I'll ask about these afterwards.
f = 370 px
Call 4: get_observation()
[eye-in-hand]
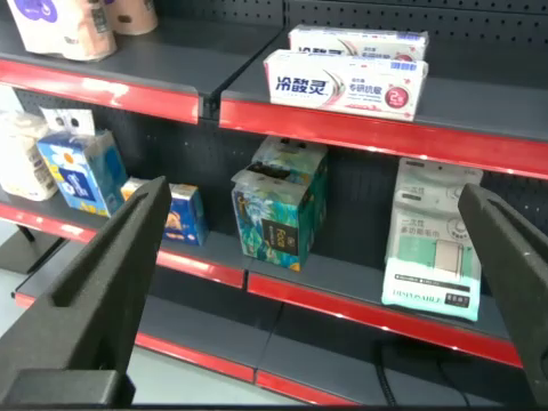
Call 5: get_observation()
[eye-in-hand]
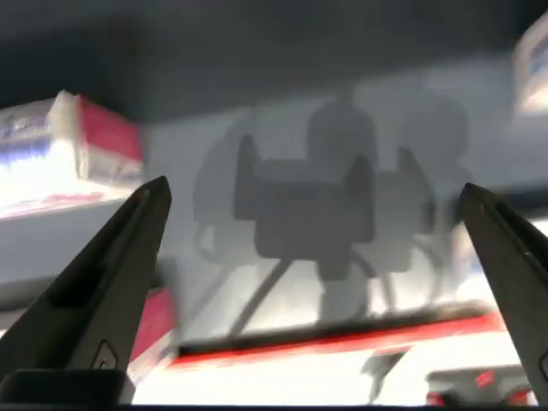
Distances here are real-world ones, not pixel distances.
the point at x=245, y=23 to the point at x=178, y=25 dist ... 4 cm
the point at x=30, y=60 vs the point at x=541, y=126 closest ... The point at x=541, y=126
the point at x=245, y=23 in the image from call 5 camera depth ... 23 cm
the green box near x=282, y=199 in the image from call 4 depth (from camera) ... 66 cm
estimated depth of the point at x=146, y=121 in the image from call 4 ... 97 cm
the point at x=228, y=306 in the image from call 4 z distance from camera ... 110 cm
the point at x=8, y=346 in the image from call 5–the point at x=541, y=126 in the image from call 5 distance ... 24 cm
